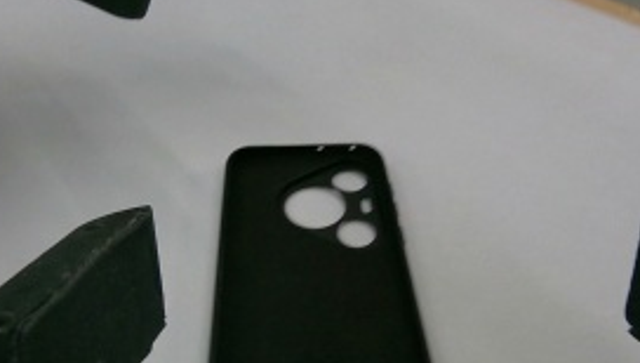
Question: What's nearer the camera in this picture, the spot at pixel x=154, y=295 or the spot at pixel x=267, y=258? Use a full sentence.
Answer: Depth-wise, of the spot at pixel x=154, y=295 and the spot at pixel x=267, y=258, the nearer is the spot at pixel x=154, y=295.

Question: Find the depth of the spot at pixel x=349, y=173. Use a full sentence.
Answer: The camera is separated from the spot at pixel x=349, y=173 by 263 millimetres.

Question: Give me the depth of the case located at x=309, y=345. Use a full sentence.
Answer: From where the picture was taken, the case located at x=309, y=345 is about 190 millimetres away.

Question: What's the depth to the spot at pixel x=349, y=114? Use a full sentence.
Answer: The picture puts the spot at pixel x=349, y=114 at a depth of 304 millimetres.

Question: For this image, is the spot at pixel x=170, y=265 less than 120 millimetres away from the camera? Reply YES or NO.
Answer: NO.

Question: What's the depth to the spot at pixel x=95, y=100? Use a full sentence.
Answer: Looking through the camera, the spot at pixel x=95, y=100 is about 304 millimetres away.

